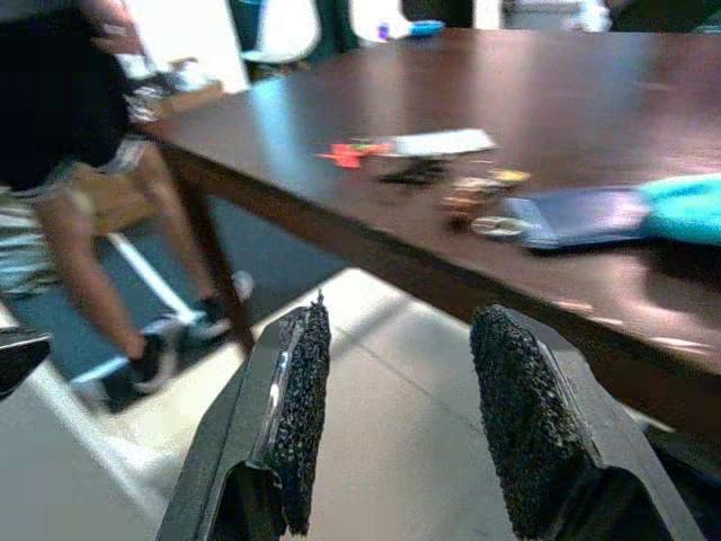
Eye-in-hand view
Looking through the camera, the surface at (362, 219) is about 374 millimeters away.
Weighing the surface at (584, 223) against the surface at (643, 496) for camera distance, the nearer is the surface at (643, 496).
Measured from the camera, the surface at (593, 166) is 390 millimeters away.
